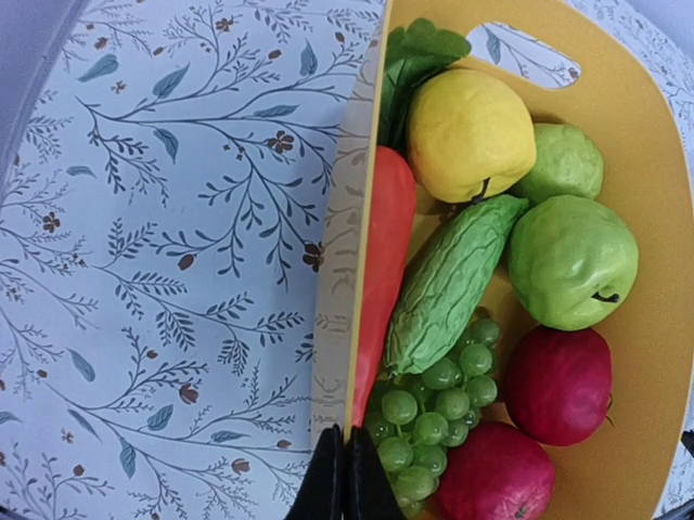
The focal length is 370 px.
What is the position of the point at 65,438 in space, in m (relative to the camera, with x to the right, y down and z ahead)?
(-0.186, 0.122, 0.177)

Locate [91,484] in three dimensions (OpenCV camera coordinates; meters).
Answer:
(-0.172, 0.157, 0.177)

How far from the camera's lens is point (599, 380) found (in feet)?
0.56

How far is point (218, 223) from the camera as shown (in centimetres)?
21.1

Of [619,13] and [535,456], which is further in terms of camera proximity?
[619,13]

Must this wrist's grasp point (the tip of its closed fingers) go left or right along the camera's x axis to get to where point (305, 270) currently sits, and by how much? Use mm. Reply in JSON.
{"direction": "left", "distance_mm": 23}

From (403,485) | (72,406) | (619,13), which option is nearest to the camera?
(403,485)

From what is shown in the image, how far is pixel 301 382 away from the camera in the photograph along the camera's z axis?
8.37 inches

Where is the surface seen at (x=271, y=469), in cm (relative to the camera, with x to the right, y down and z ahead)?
(-4.5, 13.5, 20.4)

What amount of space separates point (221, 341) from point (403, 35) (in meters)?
0.20

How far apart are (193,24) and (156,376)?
0.24 metres

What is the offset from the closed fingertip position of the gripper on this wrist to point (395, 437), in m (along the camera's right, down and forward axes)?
(0.026, 0.042, 0.081)

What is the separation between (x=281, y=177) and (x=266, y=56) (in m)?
0.09

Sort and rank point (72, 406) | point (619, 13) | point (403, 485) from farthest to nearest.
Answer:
point (619, 13) → point (72, 406) → point (403, 485)

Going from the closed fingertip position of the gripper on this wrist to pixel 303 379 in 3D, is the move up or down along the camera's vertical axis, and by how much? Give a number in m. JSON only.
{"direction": "down", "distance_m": 0.023}

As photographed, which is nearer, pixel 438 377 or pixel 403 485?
pixel 403 485

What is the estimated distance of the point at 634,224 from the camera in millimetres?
185

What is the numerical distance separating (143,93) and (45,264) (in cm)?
13.1

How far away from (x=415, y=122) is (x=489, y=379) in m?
0.15

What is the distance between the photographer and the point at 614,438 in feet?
0.56

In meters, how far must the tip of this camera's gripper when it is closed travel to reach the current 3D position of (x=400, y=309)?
0.10

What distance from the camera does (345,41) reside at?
0.24 metres

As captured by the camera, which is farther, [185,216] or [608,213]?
[185,216]

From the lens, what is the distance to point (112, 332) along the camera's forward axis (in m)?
0.19

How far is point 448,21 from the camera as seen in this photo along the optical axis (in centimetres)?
15.6

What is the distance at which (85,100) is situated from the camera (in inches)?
7.82

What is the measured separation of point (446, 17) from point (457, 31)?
0.040 ft
